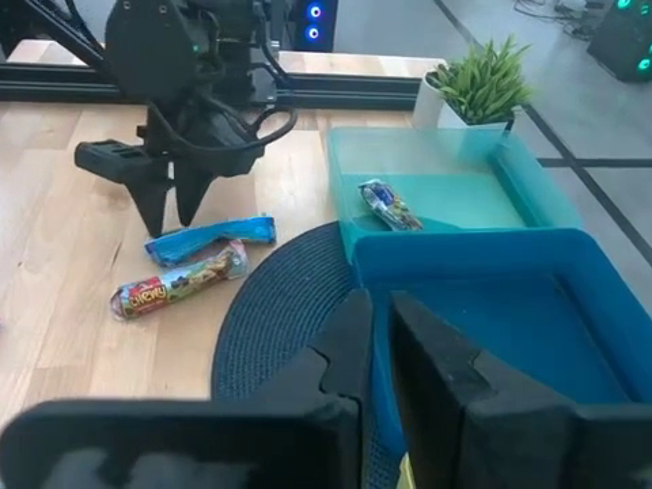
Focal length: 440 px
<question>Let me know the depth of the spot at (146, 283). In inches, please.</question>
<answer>16.4</answer>
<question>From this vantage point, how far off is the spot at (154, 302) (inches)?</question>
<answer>16.2</answer>
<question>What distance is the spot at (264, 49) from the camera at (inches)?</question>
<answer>24.7</answer>
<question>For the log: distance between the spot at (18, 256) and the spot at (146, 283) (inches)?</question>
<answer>6.0</answer>
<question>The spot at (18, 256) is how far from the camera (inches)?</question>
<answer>17.8</answer>
